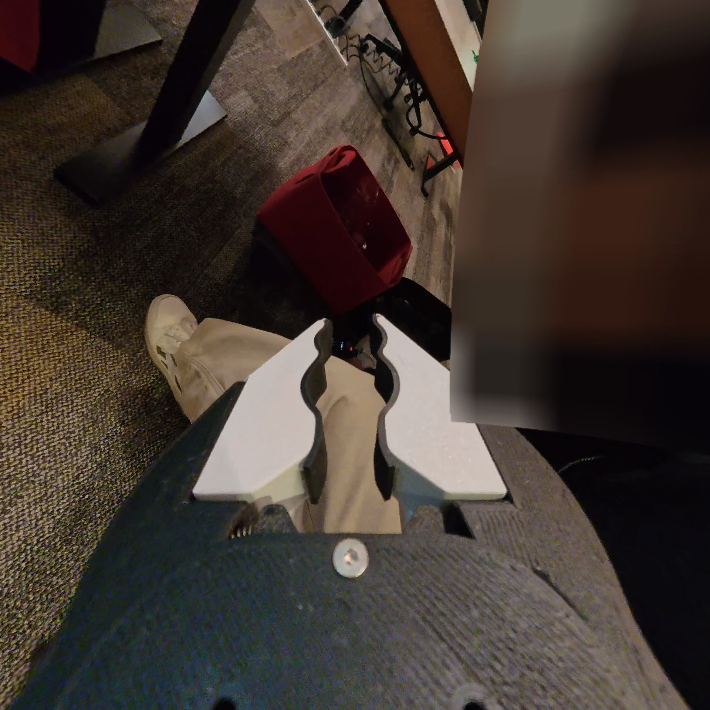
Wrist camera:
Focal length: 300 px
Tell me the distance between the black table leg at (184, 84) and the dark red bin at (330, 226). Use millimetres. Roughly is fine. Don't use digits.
four hundred fifteen millimetres
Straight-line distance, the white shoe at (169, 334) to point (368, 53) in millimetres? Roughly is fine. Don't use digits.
two thousand five hundred twenty-three millimetres
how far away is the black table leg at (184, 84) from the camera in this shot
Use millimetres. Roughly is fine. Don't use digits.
six hundred thirty-two millimetres
